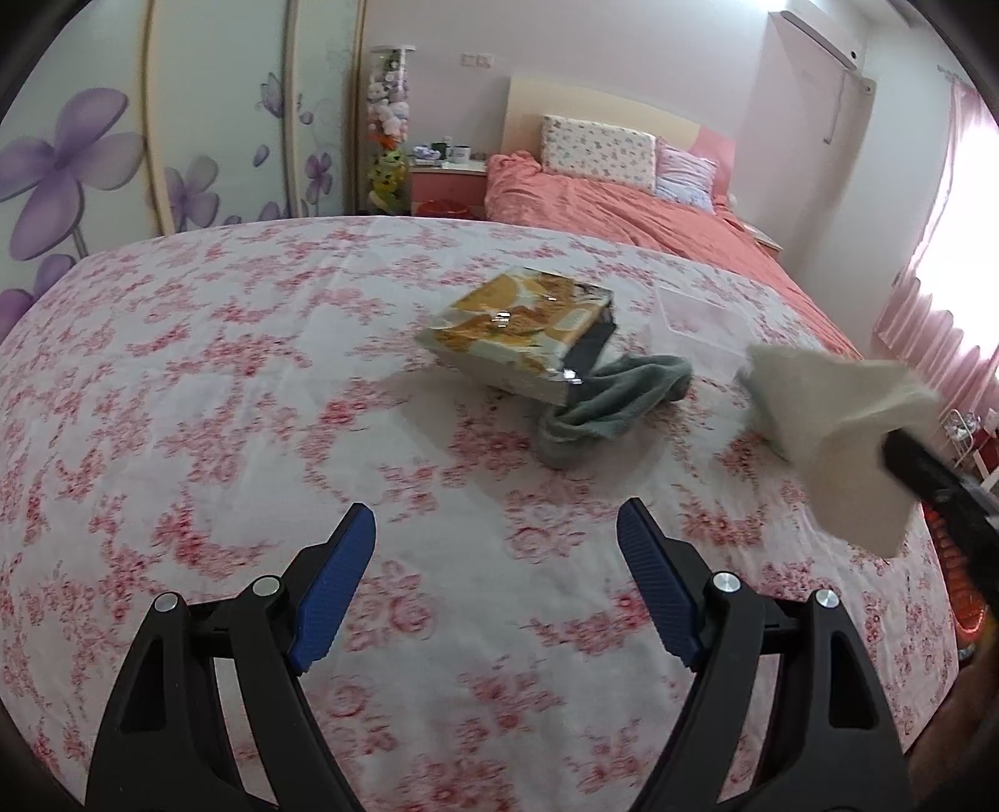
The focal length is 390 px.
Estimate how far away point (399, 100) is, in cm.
156.0
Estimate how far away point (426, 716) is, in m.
0.10
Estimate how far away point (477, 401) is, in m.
0.21
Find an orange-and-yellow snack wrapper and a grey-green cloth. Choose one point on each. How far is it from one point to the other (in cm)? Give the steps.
Orange-and-yellow snack wrapper: pixel (522, 325), depth ~ 21.3 cm
Grey-green cloth: pixel (609, 410), depth ~ 17.9 cm
Gap across the image ~ 6.1 cm
Depth gap = 21.3 - 17.9 = 3.4 cm
Distance = sqrt(gap across the image**2 + depth gap**2) = sqrt(6.1**2 + 3.4**2) = 7.0 cm
